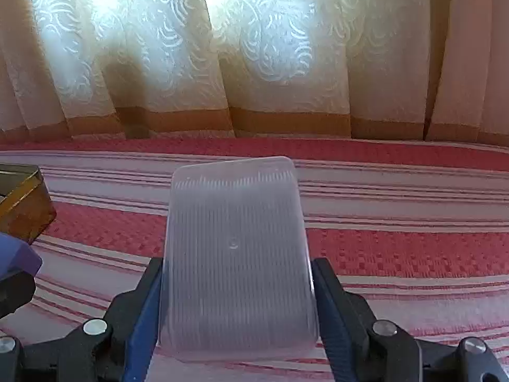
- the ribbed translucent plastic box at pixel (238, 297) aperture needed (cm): 5.0
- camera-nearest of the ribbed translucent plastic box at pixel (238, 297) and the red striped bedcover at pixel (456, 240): ribbed translucent plastic box
